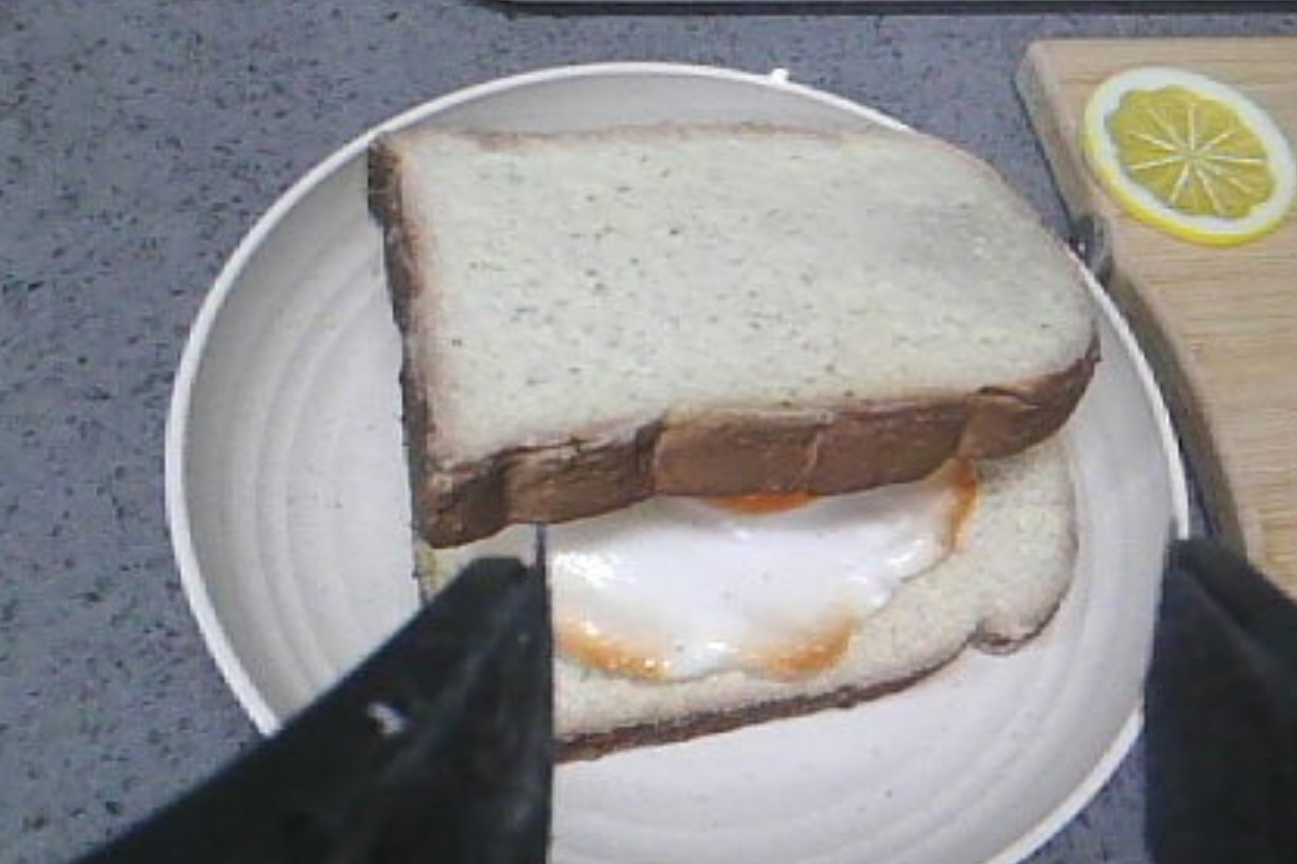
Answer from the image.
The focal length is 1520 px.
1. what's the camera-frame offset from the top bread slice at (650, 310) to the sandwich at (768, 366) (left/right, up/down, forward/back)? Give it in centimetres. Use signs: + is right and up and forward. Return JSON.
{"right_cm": 2.3, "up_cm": -1.0, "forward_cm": -0.4}
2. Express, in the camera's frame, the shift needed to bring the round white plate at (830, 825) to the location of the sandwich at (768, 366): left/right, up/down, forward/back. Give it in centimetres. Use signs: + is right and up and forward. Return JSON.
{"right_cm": -1.2, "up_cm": 8.3, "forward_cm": 0.4}
